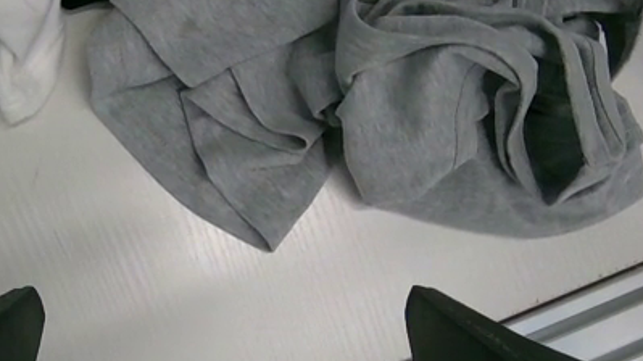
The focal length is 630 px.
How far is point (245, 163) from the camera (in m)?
0.353
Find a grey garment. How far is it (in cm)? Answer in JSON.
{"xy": [406, 24], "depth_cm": 29.8}
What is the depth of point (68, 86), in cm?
34.7
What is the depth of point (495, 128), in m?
0.352
